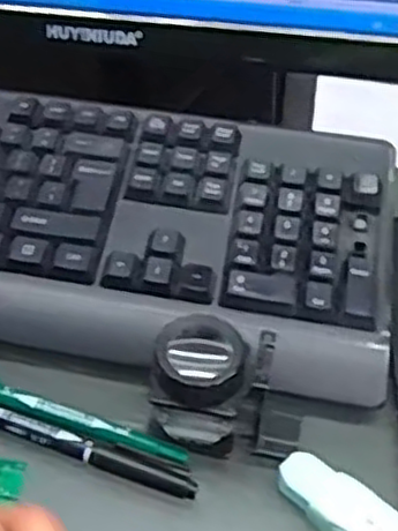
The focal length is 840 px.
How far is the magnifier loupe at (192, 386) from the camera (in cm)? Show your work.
Opposite edges: (199, 314), (199, 452)
Actual size ≈ 6.2 cm
Size in pixels = 452 − 314 = 138 px
Depth = focal length × actual size ÷ size in pixels = 840 × 6.2 ÷ 138 = 37.7 cm
